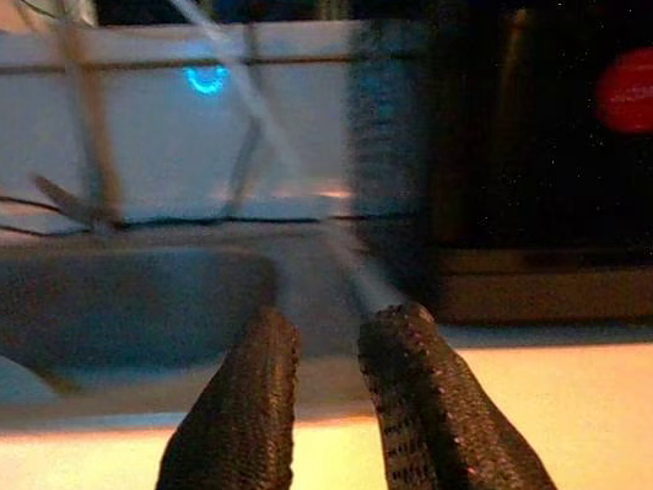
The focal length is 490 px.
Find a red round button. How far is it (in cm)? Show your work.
Location: (642, 90)
Edge pixels: (643, 48), (643, 133)
Apparent size = 133 - 48 = 85 px
Actual size ≈ 4.1 cm
Depth = focal length * actual size / apparent size = 490 * 4.1 / 85 = 23.6 cm
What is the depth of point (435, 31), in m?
0.245
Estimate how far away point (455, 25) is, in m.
0.242
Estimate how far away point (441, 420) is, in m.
0.067
